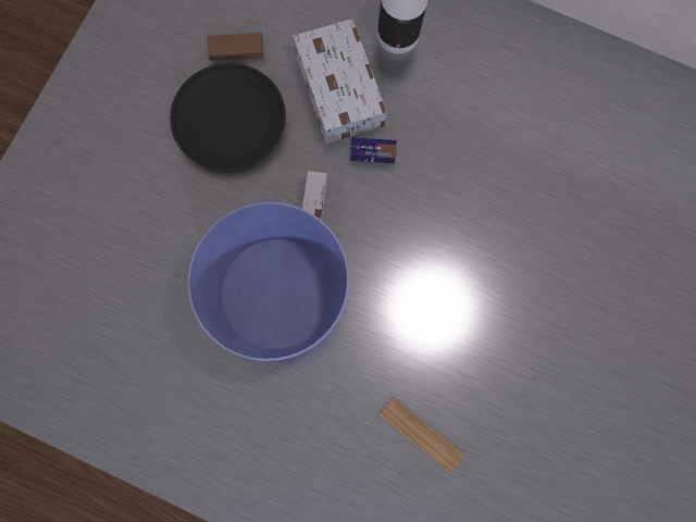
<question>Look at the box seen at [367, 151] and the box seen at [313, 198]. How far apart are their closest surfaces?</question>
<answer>1.7 in</answer>
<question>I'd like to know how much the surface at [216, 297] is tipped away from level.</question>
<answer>75 deg</answer>
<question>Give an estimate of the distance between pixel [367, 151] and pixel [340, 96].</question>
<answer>3.0 in</answer>
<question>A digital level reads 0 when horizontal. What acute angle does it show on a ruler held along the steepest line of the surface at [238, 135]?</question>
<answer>0 deg</answer>
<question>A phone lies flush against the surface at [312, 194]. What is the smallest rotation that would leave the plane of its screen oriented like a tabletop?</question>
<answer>0 deg</answer>
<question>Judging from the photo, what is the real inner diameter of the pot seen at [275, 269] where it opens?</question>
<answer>6.7 in</answer>
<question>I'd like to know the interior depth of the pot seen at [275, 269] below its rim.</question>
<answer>4.2 in</answer>
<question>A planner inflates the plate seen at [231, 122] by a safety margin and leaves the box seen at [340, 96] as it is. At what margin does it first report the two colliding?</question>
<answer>1.4 in</answer>
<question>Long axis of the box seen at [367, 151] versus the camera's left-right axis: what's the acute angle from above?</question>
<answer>3 deg</answer>
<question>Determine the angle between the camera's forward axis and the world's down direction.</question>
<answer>11 deg</answer>
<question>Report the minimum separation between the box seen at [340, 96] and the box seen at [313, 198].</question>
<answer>2.1 in</answer>
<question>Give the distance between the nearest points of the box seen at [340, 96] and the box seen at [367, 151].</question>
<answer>0.4 in</answer>
